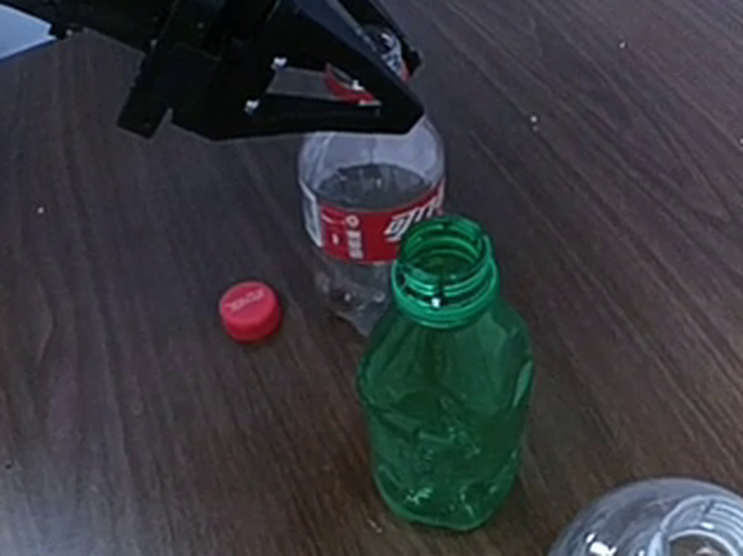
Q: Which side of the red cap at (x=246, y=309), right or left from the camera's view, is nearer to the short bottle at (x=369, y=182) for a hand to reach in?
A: right
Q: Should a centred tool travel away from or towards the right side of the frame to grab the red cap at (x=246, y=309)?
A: away from
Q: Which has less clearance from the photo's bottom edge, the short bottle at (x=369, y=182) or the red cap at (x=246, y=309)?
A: the red cap
